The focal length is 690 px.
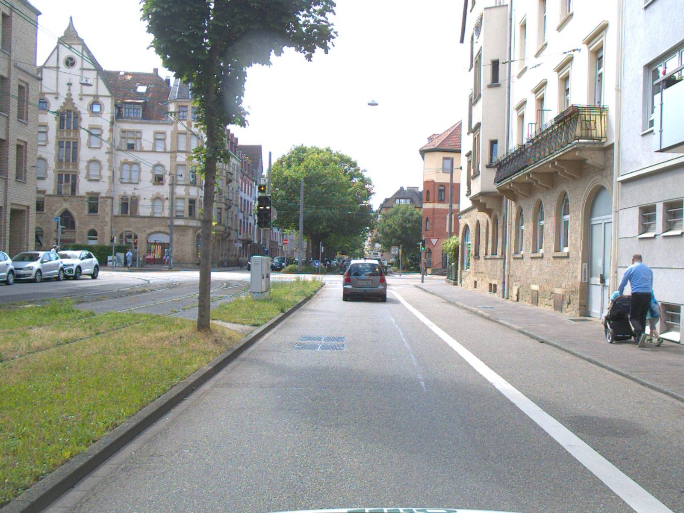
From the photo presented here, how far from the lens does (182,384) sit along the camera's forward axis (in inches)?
318

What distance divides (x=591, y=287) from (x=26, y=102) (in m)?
34.5

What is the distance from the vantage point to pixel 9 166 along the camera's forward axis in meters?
38.9

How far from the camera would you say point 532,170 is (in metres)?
23.1

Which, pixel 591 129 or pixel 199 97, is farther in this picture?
pixel 591 129

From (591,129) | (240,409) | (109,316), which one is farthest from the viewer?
(591,129)

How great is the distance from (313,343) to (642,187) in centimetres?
859

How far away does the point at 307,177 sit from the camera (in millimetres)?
77135

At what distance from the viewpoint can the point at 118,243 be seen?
78.8 m

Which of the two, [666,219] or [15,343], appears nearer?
[15,343]

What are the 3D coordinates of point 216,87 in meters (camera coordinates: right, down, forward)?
(-2.36, -3.05, 13.12)

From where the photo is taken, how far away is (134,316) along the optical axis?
1673cm

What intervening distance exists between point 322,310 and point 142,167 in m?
62.2

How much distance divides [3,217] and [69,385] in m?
34.6

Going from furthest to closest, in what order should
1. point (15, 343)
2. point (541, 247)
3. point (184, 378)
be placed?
1. point (541, 247)
2. point (15, 343)
3. point (184, 378)

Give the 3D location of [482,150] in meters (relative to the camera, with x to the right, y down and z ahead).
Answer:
(6.48, -4.66, 31.73)

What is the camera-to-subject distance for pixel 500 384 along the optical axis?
889 cm

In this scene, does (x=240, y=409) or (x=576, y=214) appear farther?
(x=576, y=214)

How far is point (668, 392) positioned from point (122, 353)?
7.53 m

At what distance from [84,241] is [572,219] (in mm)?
66859

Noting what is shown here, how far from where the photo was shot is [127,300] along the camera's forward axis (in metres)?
23.0

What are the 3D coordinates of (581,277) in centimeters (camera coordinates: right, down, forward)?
(702, 59, 2002)

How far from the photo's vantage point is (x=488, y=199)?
3178 centimetres
